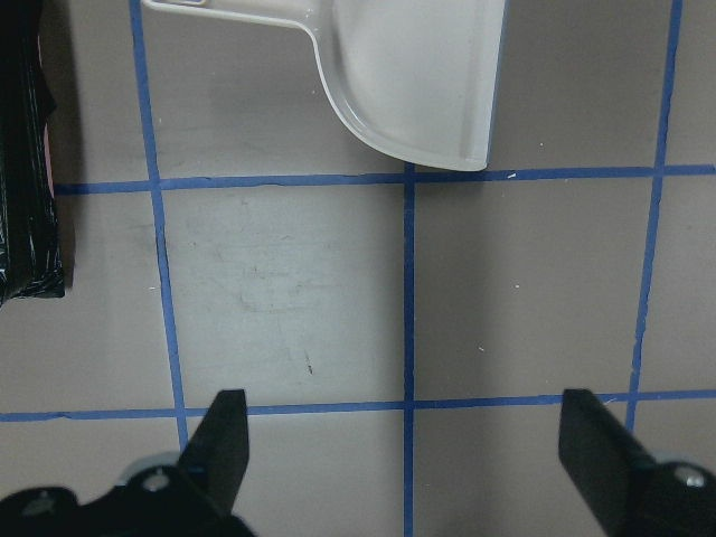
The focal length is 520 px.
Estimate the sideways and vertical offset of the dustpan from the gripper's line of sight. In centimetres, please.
Right 1.8 cm, up 15.0 cm
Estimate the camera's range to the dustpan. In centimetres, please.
Approx. 46.7 cm
